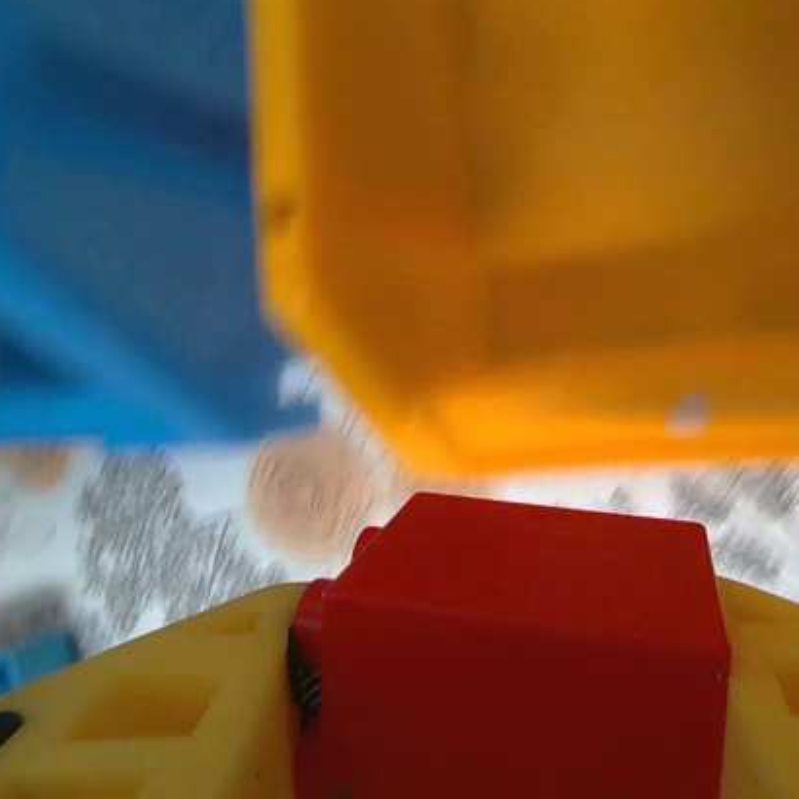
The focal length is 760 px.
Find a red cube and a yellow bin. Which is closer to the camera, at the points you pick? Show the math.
Red cube: at (497, 647), depth ~ 6.4 cm
Yellow bin: at (657, 160), depth ~ 18.2 cm
Compare the depths: 6.4 < 18.2
Closer to the camera: red cube
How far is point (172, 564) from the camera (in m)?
0.235
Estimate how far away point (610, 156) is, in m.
0.186
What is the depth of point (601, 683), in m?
0.063
